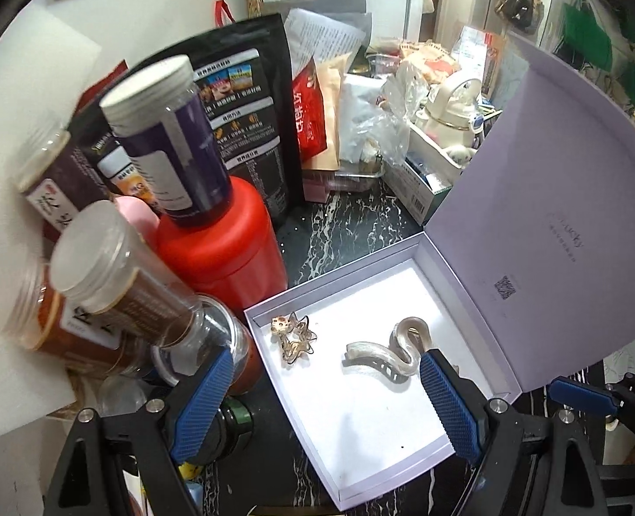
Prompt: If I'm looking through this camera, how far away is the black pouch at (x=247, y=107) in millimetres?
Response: approx. 220 millimetres

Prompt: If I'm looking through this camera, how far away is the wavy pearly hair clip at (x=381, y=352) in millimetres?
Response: approx. 245 millimetres

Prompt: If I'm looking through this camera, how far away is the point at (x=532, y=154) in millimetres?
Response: approx. 154 millimetres

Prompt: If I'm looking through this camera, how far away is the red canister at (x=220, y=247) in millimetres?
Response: approx. 184 millimetres

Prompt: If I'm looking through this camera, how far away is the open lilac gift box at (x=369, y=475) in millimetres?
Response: approx. 211 millimetres

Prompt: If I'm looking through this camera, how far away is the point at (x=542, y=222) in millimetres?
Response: approx. 160 millimetres

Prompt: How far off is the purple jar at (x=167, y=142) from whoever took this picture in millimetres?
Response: approx. 121 millimetres

